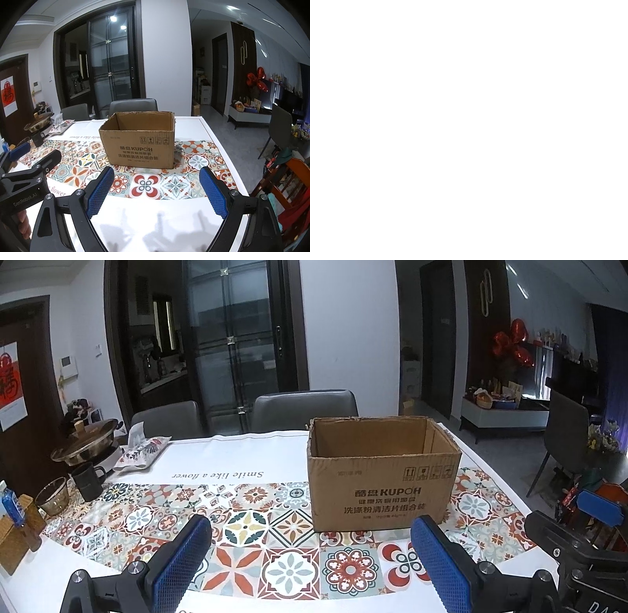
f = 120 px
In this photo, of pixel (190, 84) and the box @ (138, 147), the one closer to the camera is the box @ (138, 147).
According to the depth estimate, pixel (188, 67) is 1.3 m from the camera.
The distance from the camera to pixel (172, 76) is 1.3 m.
